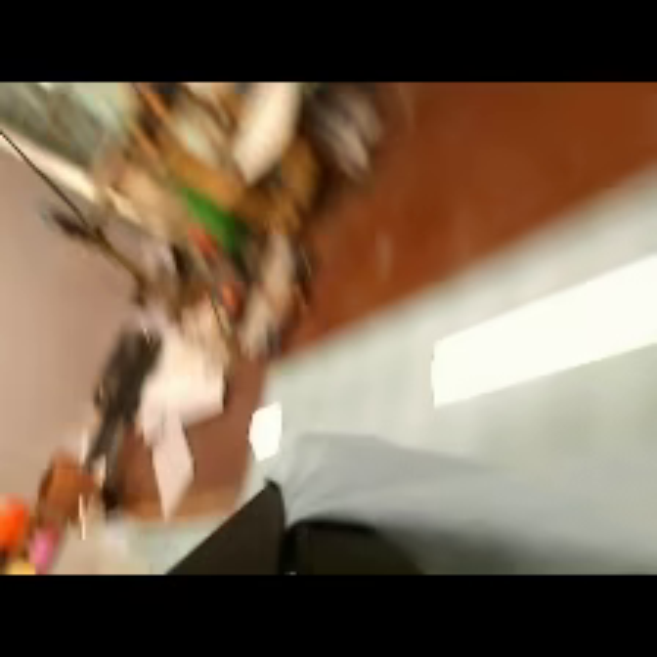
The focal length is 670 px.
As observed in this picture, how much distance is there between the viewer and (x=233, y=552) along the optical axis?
0.457 ft

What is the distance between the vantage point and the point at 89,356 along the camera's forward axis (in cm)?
196.7

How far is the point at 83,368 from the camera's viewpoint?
1.958m

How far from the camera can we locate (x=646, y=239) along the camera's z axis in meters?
0.501

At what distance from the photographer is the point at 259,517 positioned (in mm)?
165

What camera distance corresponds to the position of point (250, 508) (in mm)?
165
